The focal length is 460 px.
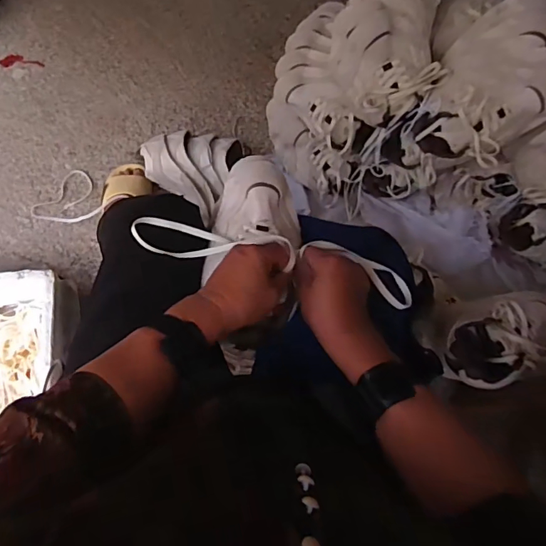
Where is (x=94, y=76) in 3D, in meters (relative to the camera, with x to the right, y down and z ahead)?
(-0.456, -0.501, 1.083)

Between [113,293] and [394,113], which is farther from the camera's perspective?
[394,113]

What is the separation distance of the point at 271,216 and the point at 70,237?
58.1 cm

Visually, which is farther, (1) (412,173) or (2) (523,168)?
(1) (412,173)

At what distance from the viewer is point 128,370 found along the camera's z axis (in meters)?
0.37

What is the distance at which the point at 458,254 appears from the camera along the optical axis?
992 mm

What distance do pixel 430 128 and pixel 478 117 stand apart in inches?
2.89

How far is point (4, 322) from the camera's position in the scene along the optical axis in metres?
0.82

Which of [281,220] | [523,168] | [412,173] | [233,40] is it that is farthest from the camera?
[233,40]

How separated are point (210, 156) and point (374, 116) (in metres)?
0.32

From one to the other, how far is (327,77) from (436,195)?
0.37m

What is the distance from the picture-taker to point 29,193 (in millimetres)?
953

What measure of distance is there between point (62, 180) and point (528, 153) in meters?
0.91

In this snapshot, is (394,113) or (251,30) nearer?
(394,113)

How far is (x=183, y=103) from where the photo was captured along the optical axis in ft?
3.63

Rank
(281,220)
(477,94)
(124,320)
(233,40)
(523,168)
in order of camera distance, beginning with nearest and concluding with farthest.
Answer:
(124,320)
(281,220)
(477,94)
(523,168)
(233,40)

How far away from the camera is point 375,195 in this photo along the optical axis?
103.6 cm

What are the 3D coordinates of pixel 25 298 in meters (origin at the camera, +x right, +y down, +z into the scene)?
(-0.481, 0.049, 0.842)

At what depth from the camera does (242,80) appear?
1163 mm

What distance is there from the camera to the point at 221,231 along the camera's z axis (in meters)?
0.58

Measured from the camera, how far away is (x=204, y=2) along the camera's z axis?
1.23 metres

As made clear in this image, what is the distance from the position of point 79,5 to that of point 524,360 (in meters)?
1.30

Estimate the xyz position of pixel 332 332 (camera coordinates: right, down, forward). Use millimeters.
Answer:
(54, 56, 481)
